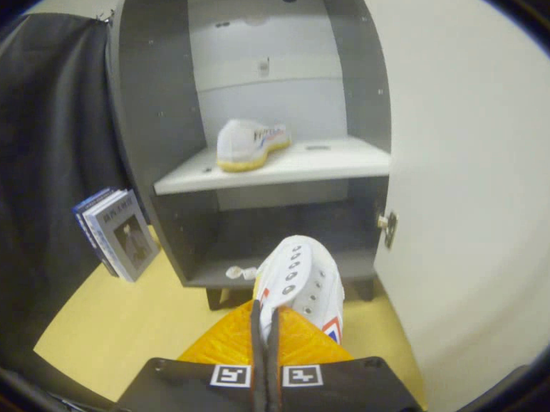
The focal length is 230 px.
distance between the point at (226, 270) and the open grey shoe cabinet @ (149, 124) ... 12 inches
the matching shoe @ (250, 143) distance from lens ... 11 inches
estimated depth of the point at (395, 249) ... 11 inches
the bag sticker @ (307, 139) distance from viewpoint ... not in this picture
